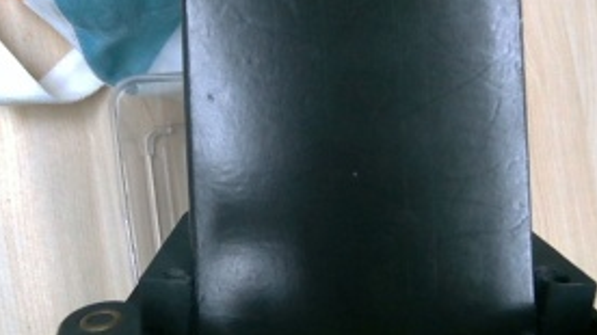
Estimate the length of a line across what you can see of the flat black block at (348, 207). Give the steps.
True span: about 5.1 cm
Edges: (193, 214), (528, 200)
Span in pixels = sqrt((528 - 193)^2 + (214 - 200)^2) = 335 px
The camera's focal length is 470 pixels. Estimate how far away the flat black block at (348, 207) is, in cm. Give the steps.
Distance = focal length * true span / span in pixels = 470 * 5.1 / 335 = 7.2 cm
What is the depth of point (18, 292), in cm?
22.3
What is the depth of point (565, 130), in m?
0.291
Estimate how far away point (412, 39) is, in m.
0.071
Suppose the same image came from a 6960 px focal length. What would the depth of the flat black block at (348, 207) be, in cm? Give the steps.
Distance = focal length * true span / span in pixels = 6960 * 5.1 / 335 = 106.0 cm
